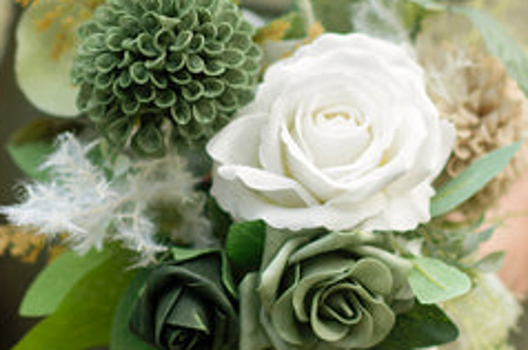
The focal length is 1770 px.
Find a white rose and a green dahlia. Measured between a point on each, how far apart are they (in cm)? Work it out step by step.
White rose: at (336, 140), depth ≈ 70.9 cm
Green dahlia: at (165, 63), depth ≈ 70.1 cm
Difference across the image ≈ 7.5 cm
Depth difference = 70.9 - 70.1 = 0.8 cm
Total distance = √(difference across the image² + depth difference²) = √(7.5² + 0.8²) = 7.5 cm
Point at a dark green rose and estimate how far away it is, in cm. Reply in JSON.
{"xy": [320, 297], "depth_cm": 71.0}
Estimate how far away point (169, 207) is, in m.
0.76
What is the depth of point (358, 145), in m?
0.71
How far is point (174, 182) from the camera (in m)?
0.75
